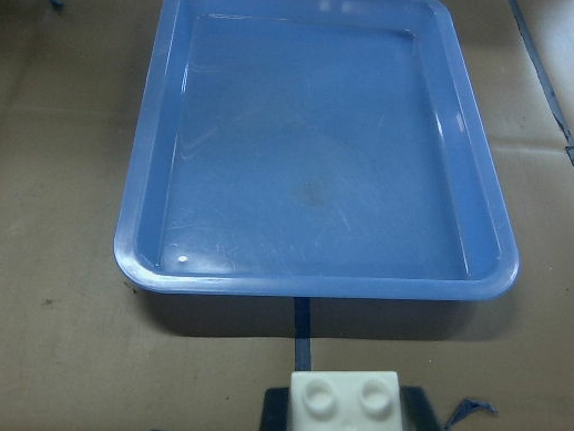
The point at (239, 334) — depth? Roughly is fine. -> 33 centimeters.
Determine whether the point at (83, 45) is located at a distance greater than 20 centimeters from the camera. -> Yes.
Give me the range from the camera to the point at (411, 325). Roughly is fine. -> 34 centimeters.
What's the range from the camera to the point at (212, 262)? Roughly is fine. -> 36 centimeters.
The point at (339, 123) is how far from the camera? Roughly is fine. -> 44 centimeters.
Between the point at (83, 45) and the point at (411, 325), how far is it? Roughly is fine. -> 38 centimeters.
